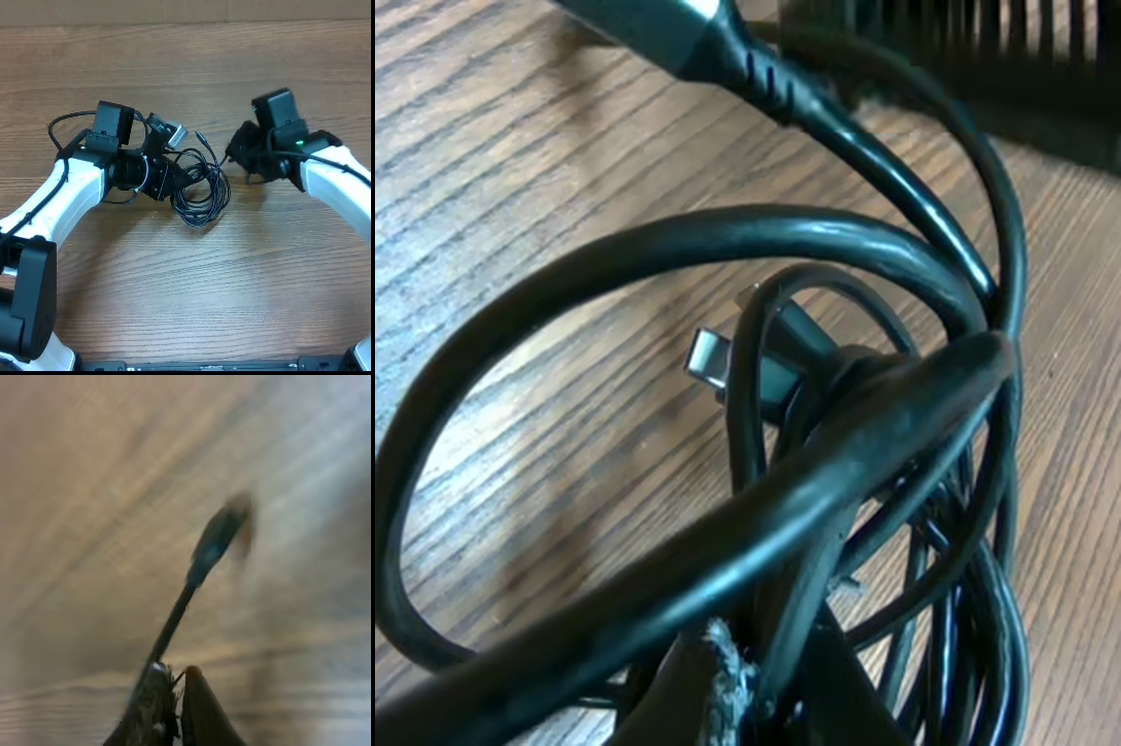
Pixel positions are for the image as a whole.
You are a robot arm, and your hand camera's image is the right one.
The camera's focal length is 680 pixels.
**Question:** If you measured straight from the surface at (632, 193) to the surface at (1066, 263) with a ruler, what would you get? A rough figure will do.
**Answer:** Approx. 216 millimeters

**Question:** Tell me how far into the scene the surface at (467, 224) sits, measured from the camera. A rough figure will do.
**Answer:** Approx. 169 millimeters

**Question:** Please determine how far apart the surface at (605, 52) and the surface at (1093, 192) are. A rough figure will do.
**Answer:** Approx. 257 millimeters

